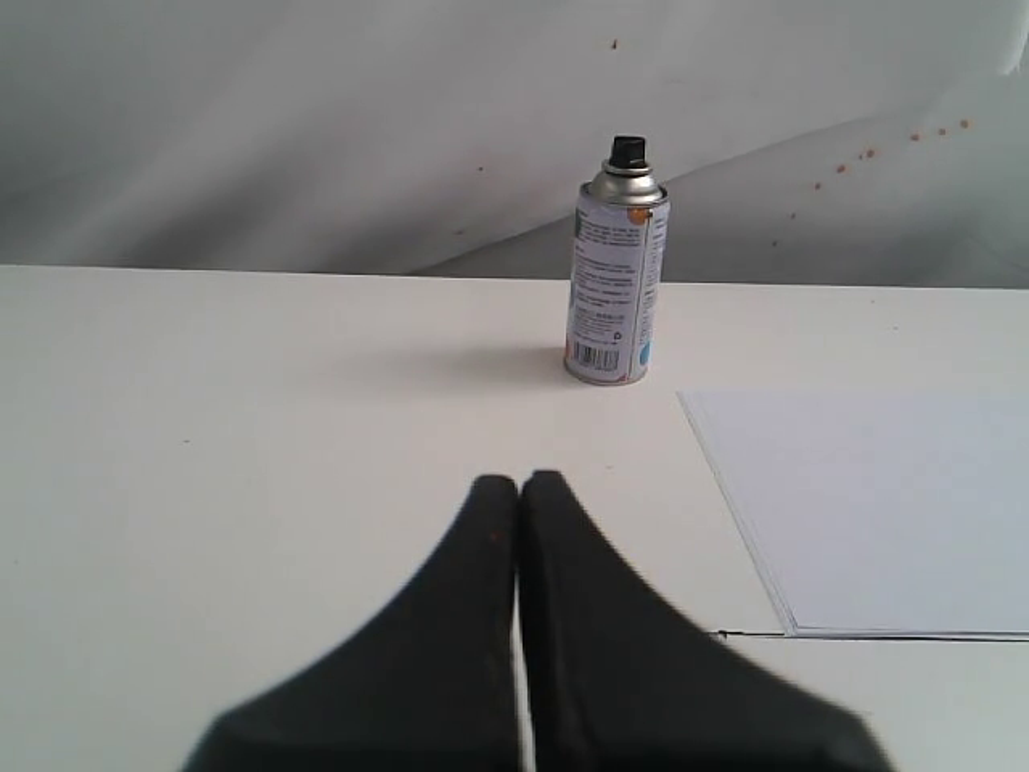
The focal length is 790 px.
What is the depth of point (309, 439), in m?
0.485
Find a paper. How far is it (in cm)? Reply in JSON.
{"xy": [880, 505], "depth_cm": 44.7}
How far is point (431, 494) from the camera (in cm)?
44.2
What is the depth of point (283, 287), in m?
0.680
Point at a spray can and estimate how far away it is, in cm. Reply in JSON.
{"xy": [623, 208], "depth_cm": 48.4}
